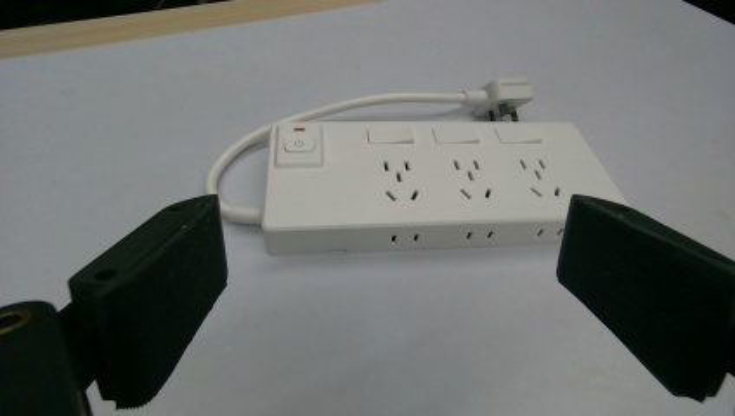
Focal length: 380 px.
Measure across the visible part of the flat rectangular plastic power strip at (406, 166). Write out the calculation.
True size: about 24.8 cm
Edge pixels: (208, 176), (597, 157)
Apparent size = sqrt((597 - 208)^2 + (176 - 157)^2) = 389 px
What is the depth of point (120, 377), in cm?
6.3
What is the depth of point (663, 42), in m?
0.410
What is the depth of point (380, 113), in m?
0.298
